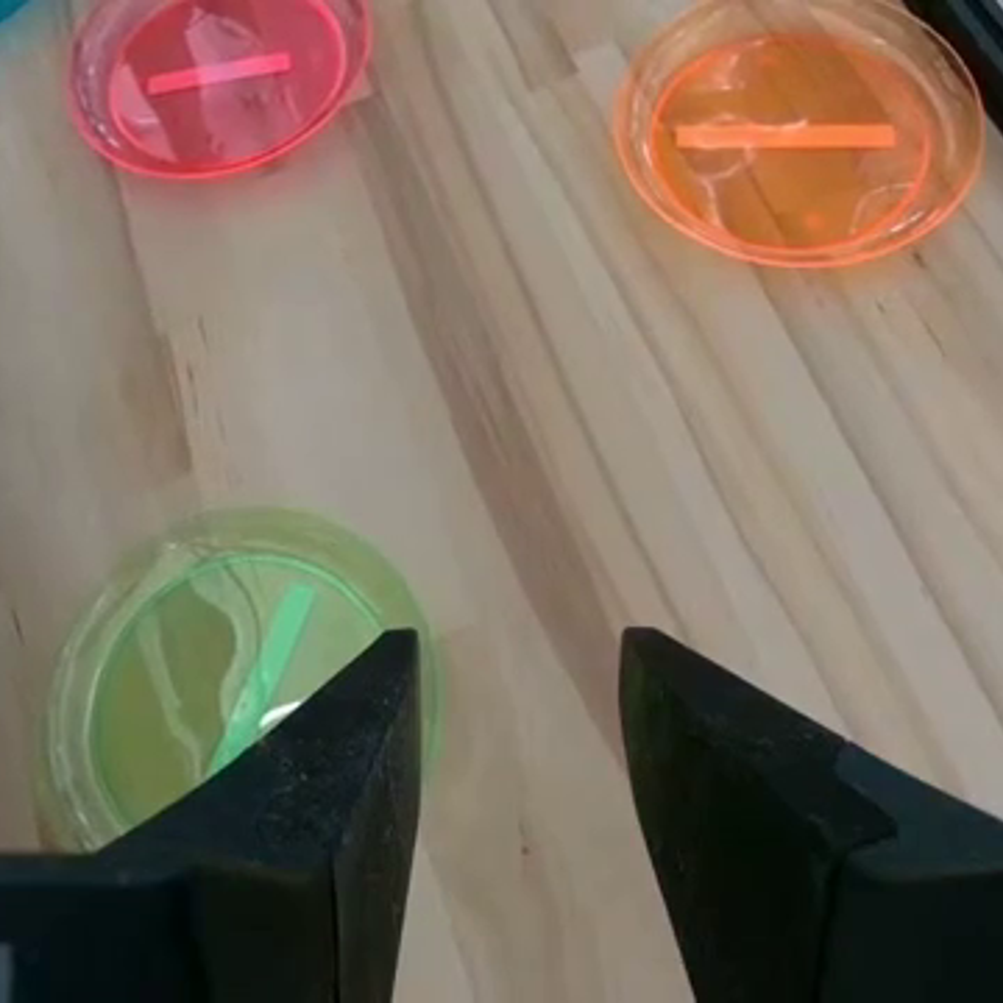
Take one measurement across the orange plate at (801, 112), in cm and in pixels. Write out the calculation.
True size ≈ 16.2 cm
Edge pixels: (617, 133), (982, 133)
Size in pixels = 982 - 617 = 365 px
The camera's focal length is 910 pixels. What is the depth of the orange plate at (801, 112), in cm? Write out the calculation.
Distance = focal length * true size / size in pixels = 910 * 16.2 / 365 = 40.4 cm
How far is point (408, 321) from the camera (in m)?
0.402
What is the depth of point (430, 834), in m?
0.328
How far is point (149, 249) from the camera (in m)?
0.431
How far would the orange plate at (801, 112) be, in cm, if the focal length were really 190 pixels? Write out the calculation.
Distance = focal length * true size / size in pixels = 190 * 16.2 / 365 = 8.4 cm
